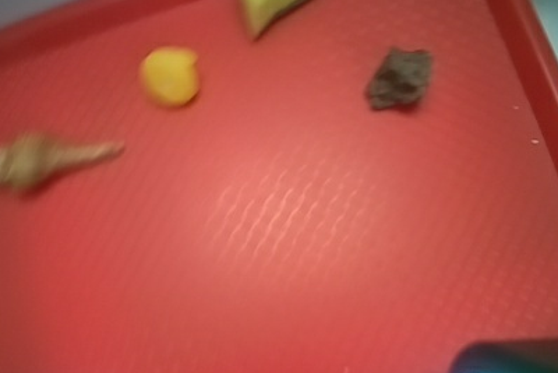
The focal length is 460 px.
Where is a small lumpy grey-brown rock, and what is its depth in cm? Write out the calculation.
Pixel: (401, 77)
Endpoints: (371, 78), (430, 78)
Size in pixels = 430 - 371 = 59 px
Real size ≈ 3.3 cm
Depth = focal length * real size / size in pixels = 460 * 3.3 / 59 = 25.7 cm
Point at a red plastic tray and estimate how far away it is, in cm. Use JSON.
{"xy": [274, 271], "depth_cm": 26.9}
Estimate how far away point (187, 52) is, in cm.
26.7
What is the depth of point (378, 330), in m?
0.262
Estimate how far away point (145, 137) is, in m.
0.284
